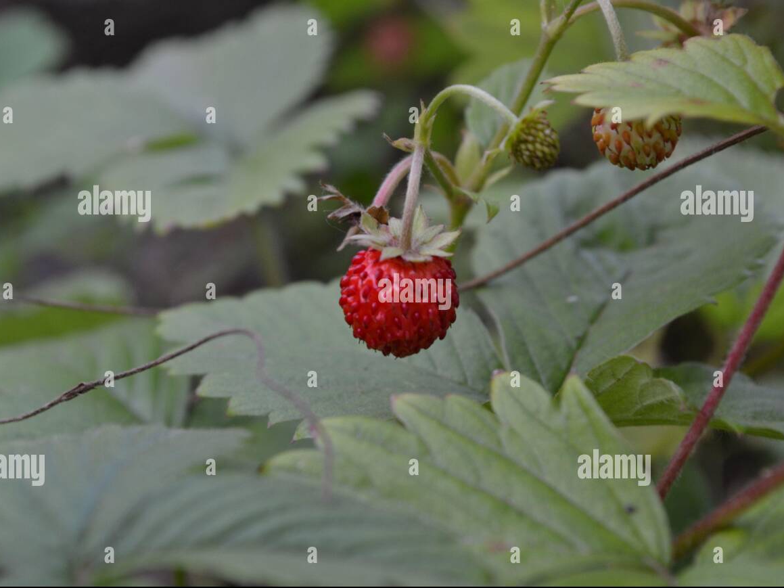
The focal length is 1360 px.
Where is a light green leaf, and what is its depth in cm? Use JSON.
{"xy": [502, 479], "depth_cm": 12.5}
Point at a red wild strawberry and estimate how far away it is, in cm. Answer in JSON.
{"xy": [400, 284], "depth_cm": 13.9}
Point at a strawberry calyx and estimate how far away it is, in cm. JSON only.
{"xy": [394, 237], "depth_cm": 14.1}
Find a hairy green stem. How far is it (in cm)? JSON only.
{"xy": [412, 195], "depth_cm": 13.7}
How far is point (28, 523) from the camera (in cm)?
11.6
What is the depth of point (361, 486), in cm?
12.2
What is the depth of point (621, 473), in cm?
12.3
